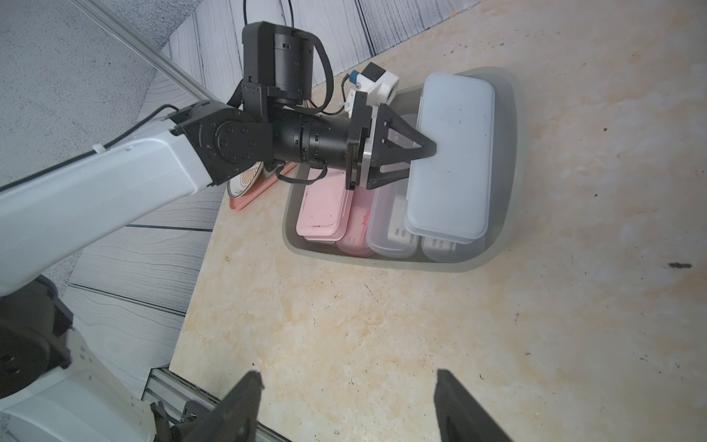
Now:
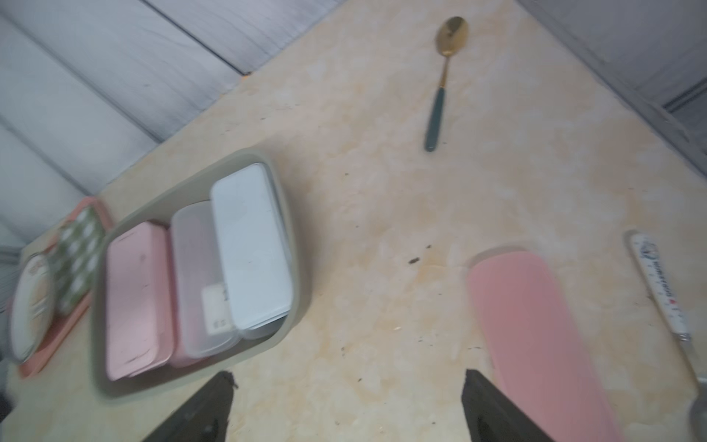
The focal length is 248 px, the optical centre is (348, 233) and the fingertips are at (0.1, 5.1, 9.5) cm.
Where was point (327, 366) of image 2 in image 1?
[490, 321]
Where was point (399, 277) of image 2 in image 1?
[642, 275]
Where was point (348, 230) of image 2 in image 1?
[579, 195]
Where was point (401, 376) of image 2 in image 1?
[590, 380]
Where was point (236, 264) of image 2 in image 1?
[431, 166]
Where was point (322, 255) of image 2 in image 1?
[527, 211]
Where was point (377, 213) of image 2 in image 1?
[638, 188]
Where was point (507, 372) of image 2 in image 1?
out of view
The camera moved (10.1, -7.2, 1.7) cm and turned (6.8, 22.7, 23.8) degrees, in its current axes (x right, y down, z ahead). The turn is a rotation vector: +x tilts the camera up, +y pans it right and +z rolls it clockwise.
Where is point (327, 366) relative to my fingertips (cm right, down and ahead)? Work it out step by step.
Same point in image 1: (490, 321)
Lens distortion: small
Without the rotation = (490, 321) rotated by (-6.8, -22.7, -23.8) degrees = (409, 299)
Shift in x = 409 - 327 = 82 px
Pixels from centre = 409 - 348 = 61 px
Depth = (focal length · move right - pixels from centre · move ahead) / shift = (248 · 10.1 - 61 · 1.7) / 82 = (2504.8 - 103.7) / 82 = 2401.1 / 82 = 29.3 cm
Right of the camera ≈ -2.6 cm
Down from the camera ≈ 14.6 cm
Offset = (right, down, depth) - fingertips = (-2.6, 14.6, 29.3) - (0.1, 5.1, 9.5) = (-2.7, 9.5, 19.8) cm
Between the fingers? no
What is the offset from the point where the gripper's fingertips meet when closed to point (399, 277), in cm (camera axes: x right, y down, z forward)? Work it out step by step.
Same point in image 1: (642, 275)
Lens distortion: small
Without the rotation = (642, 275) rotated by (-6.8, -22.7, -23.8) degrees = (476, 217)
Shift in x = 476 - 399 = 77 px
Pixels from centre = 476 - 348 = 128 px
Depth = (focal length · move right - pixels from centre · move ahead) / shift = (248 · 10.1 - 128 · 1.7) / 77 = (2504.8 - 217.6) / 77 = 2287.2 / 77 = 29.7 cm
Right of the camera ≈ 6.1 cm
Down from the camera ≈ 4.9 cm
Offset = (right, down, depth) - fingertips = (6.1, 4.9, 29.7) - (0.1, 5.1, 9.5) = (6.0, -0.2, 20.2) cm
Between the fingers? no
